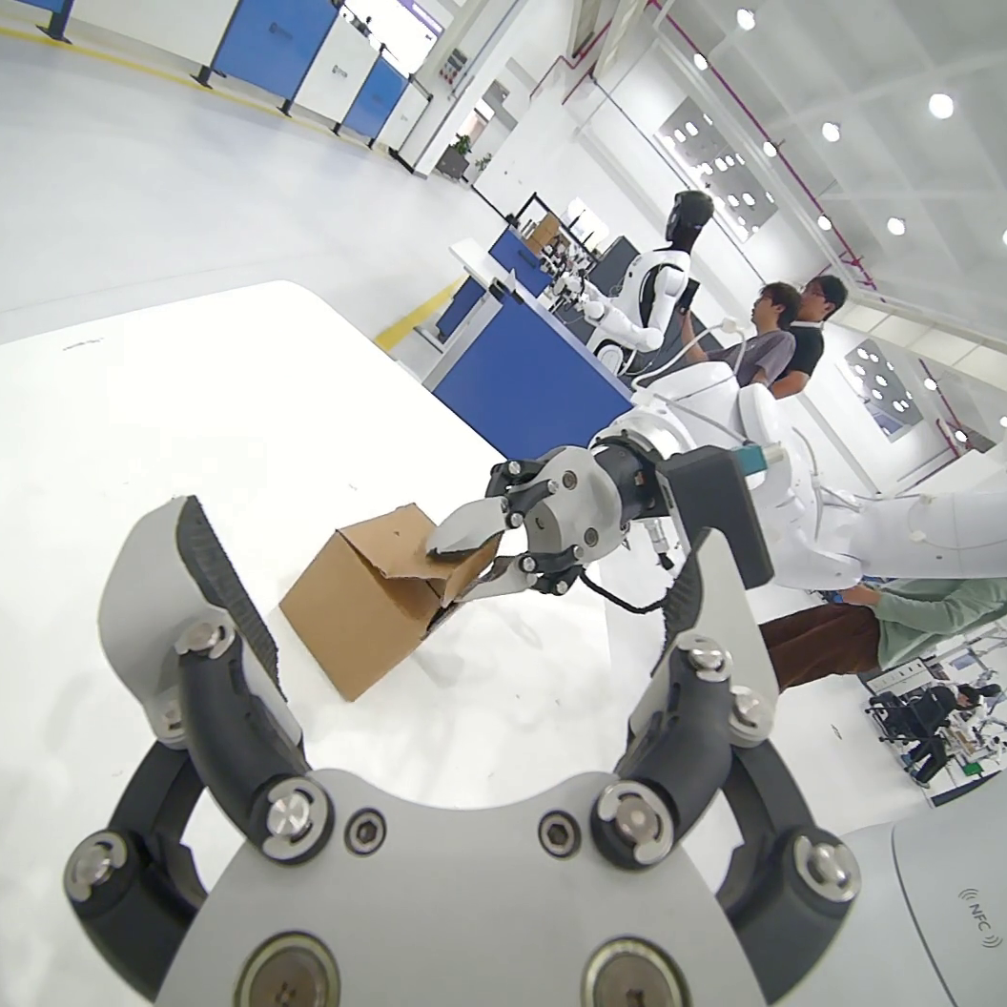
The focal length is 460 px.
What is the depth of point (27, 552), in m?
0.22
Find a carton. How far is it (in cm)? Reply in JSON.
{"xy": [354, 611], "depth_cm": 26.9}
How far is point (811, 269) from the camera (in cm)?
602.2
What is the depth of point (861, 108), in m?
3.98
